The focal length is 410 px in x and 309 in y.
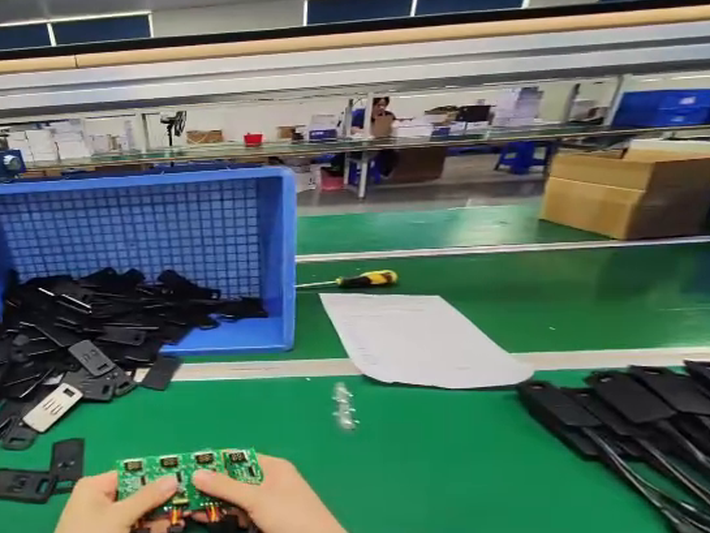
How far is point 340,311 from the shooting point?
76.6 cm

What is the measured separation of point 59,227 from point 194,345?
0.34 m

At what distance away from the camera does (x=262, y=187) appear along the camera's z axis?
0.65 meters

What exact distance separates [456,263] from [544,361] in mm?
613

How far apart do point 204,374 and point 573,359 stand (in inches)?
18.01

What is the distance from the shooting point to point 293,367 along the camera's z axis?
0.60m

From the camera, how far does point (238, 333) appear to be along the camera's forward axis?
0.65 meters

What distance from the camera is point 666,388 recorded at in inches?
24.27

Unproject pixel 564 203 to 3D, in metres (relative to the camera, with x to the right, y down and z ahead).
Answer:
(0.485, -0.219, 1.354)

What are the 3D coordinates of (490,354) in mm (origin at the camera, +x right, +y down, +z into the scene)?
(160, 152, 680)

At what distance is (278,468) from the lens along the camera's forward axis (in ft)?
1.23

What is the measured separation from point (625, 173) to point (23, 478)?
4.543 feet

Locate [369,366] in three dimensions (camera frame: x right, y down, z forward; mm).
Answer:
(13, 174, 614)

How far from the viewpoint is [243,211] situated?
2.182 feet

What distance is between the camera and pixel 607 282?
1.37 meters

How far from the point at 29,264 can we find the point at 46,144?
3420 mm

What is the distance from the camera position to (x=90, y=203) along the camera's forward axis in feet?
1.85
